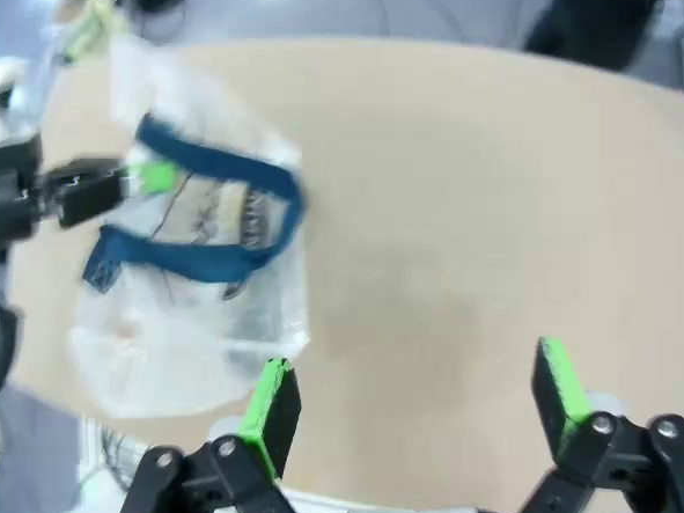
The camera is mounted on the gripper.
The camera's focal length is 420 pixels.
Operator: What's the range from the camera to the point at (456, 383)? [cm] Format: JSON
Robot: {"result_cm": 45.3}
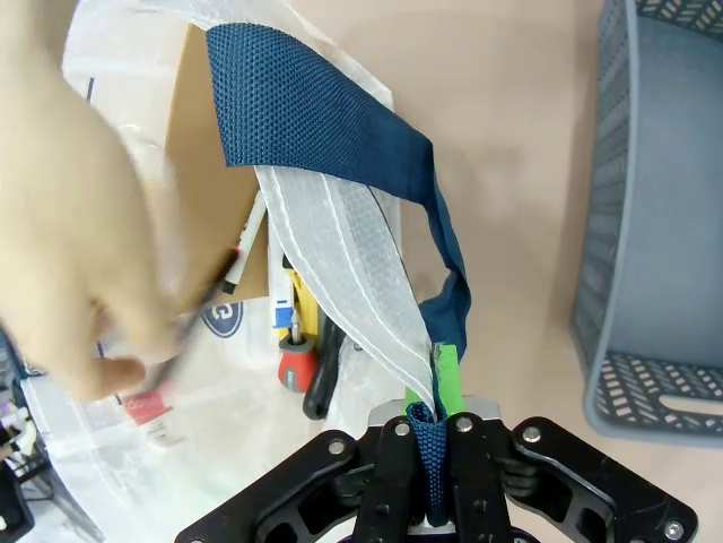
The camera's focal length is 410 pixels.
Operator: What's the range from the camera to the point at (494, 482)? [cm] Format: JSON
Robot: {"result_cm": 7.6}
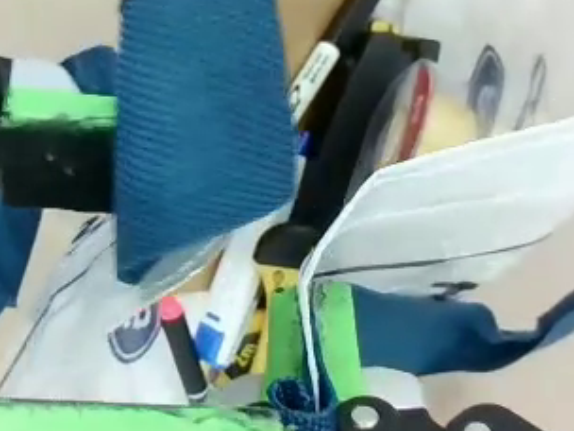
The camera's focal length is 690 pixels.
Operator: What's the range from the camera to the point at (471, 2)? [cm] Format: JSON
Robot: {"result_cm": 32.5}
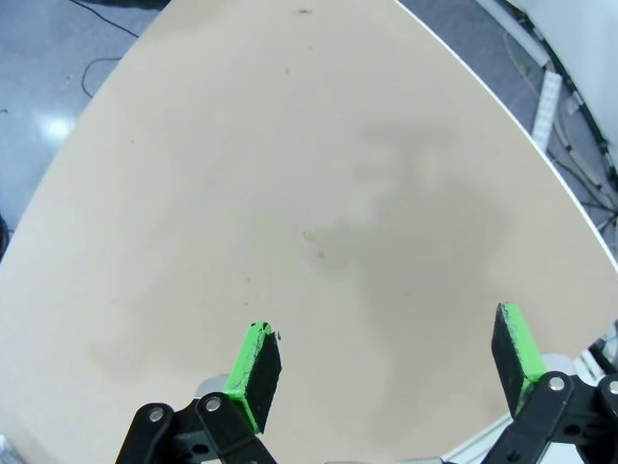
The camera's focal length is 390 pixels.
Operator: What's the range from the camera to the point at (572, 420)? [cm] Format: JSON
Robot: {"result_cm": 7.5}
